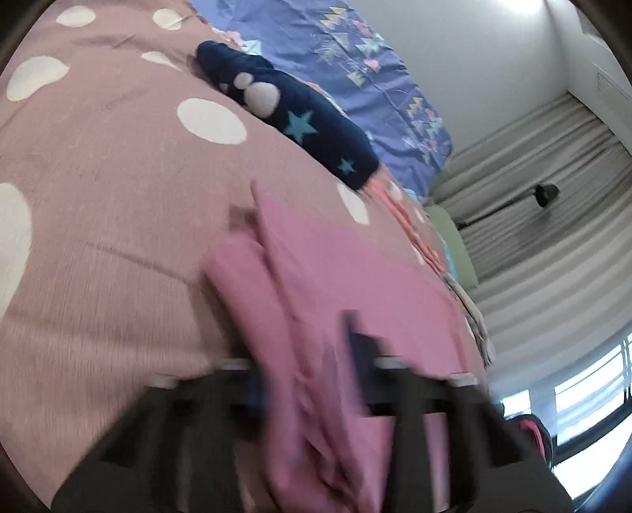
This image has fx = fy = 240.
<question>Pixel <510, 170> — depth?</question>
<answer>Pixel <510, 170> sits about 114 cm away.</answer>
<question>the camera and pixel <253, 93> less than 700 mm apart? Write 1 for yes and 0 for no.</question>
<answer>1</answer>
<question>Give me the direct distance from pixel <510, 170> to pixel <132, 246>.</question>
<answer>It comes to 183 cm.</answer>
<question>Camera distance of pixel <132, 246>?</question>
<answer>It's roughly 8 cm from the lens.</answer>
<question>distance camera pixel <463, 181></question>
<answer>Pixel <463, 181> sits about 141 cm away.</answer>
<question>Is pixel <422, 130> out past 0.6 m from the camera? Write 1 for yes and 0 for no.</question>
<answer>1</answer>
